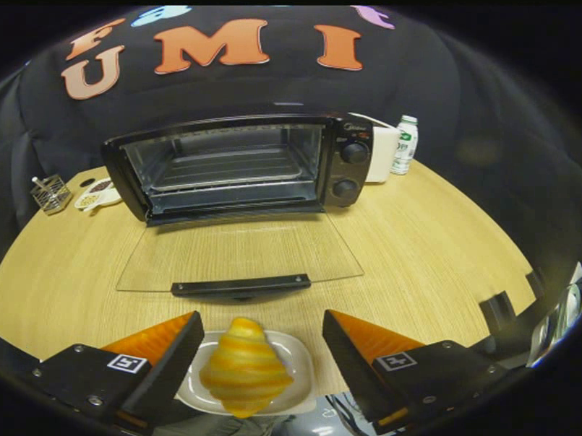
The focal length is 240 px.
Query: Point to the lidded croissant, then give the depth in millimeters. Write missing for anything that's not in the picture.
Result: missing
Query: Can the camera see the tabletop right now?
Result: Yes.
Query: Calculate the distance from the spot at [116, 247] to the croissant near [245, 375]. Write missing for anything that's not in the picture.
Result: The actual distance between the spot at [116, 247] and the croissant near [245, 375] is close to 331 mm.
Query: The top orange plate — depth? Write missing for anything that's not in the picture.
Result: missing
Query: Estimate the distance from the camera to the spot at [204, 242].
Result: By my estimate, the spot at [204, 242] is 352 mm from the camera.
